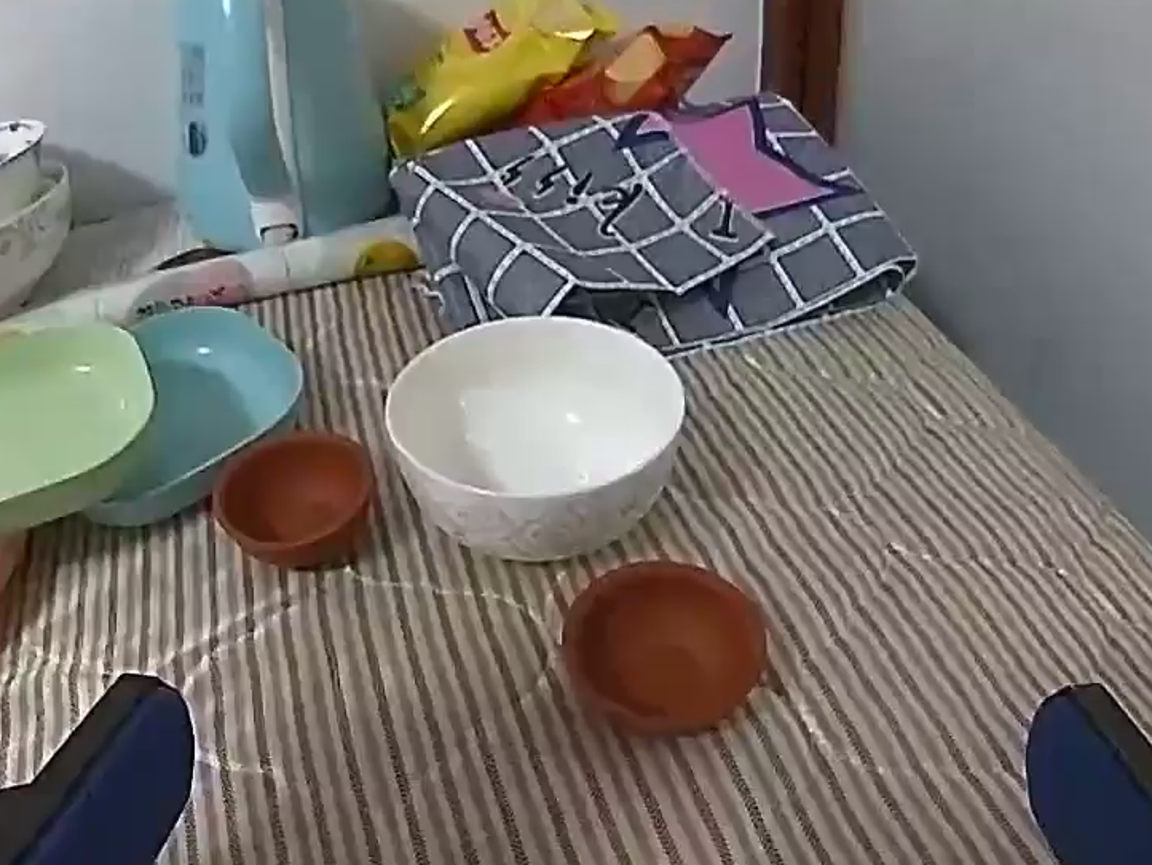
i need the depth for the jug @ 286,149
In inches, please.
22.1 in
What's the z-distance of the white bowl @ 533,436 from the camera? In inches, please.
17.4 in
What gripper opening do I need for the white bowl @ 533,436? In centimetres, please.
11.8 cm
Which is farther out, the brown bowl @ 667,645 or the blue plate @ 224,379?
the blue plate
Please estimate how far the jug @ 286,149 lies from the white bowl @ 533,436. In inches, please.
10.4 in
